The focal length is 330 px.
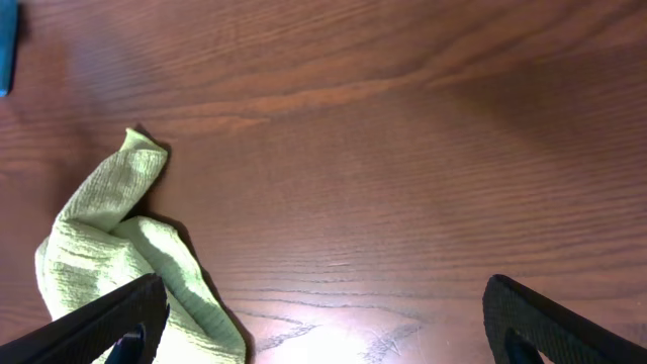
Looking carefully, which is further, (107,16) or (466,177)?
(107,16)

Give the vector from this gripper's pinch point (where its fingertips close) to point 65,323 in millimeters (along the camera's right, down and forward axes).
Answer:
(-51, -6, -30)

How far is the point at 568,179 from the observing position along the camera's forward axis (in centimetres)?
22.2

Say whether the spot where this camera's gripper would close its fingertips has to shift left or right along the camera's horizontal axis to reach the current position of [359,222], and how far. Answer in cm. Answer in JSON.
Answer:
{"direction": "right", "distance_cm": 3.2}

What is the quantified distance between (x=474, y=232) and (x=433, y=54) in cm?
14.1

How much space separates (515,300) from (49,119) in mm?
510

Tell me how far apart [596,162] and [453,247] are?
0.358 feet

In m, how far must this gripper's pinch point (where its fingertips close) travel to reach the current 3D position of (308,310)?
0.192

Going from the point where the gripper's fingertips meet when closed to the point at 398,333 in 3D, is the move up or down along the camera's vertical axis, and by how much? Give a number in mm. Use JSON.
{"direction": "down", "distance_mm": 81}

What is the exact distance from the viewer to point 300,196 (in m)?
0.284

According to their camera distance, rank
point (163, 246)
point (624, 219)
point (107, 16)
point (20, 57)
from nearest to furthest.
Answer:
point (624, 219)
point (163, 246)
point (107, 16)
point (20, 57)

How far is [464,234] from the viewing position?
0.239 m

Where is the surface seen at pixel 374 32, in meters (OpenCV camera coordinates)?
(0.046, -0.125, 0.277)

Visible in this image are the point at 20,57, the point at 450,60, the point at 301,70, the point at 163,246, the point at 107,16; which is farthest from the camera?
the point at 20,57

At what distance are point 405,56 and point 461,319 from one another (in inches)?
8.11

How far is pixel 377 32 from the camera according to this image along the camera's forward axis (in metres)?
0.276

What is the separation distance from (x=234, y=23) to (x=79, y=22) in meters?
0.227

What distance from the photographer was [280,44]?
0.305 metres

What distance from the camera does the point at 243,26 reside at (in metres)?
0.321

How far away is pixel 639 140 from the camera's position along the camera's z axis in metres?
0.211

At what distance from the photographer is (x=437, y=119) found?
253 millimetres

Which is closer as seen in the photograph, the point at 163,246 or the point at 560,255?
the point at 560,255

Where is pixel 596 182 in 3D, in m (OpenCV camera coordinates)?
(0.184, 0.001, 0.216)

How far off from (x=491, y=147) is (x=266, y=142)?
0.609ft

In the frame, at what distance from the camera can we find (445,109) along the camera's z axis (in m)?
0.252

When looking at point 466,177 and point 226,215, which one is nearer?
point 466,177

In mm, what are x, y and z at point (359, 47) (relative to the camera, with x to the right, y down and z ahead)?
(33, -114, 280)
